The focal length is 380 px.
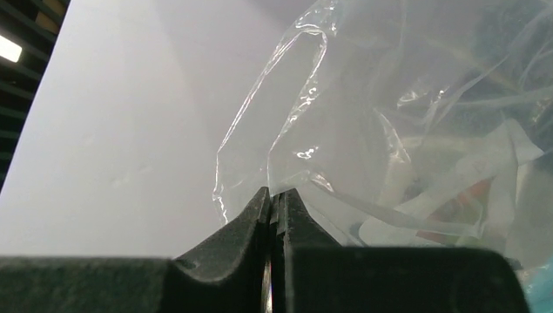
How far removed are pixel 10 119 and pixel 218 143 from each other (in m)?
2.24

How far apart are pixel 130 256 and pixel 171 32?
51.8 centimetres

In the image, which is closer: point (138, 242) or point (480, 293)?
point (480, 293)

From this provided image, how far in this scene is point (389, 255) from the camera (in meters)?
0.03

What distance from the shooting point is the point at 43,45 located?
2.46 metres

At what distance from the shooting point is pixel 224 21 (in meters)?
0.89

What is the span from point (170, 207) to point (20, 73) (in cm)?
212.6

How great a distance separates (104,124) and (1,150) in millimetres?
2117

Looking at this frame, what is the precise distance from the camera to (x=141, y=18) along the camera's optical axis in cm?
88.4

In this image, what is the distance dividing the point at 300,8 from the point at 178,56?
30.9 cm

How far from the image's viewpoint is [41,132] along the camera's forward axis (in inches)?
34.01

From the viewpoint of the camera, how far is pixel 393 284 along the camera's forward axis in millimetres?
32

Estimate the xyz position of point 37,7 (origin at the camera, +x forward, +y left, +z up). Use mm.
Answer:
(2510, 1560, 977)

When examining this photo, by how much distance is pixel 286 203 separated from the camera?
0.12m

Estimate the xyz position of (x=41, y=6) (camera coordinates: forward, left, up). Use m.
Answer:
(2.489, 1.525, 0.975)

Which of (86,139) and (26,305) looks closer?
(26,305)

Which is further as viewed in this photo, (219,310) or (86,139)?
(86,139)

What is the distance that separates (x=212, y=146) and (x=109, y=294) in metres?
0.85

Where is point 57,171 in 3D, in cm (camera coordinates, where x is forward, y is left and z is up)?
(86.1, 48.6, -3.3)

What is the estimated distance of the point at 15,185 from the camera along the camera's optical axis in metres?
0.86

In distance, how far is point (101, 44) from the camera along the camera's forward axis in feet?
2.88
